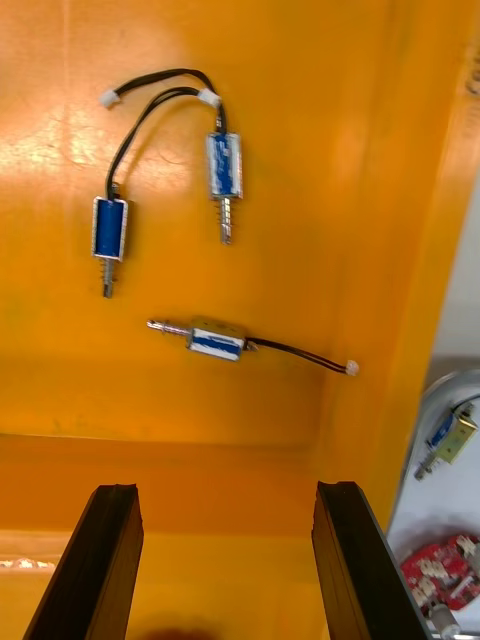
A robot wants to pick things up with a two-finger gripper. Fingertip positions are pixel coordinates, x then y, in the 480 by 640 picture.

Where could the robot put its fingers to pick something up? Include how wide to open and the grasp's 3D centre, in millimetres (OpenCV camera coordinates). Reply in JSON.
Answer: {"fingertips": [[194, 364], [213, 301]], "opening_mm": 39, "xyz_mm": [-15, 13, 223]}

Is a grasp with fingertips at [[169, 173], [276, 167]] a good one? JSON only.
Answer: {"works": true}

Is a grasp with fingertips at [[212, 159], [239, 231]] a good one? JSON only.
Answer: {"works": false, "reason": "too_narrow"}

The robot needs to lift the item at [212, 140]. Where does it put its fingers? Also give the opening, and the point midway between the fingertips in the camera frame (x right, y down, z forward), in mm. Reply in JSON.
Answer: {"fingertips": [[186, 175], [261, 166]], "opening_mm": 38, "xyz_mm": [-3, -70, 198]}

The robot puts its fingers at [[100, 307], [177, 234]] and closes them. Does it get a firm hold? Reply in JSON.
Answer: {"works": false, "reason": "slips"}

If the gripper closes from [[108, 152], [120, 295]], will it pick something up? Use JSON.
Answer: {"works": false, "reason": "slips"}

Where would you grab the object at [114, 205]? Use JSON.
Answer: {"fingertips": [[77, 209], [152, 222]]}

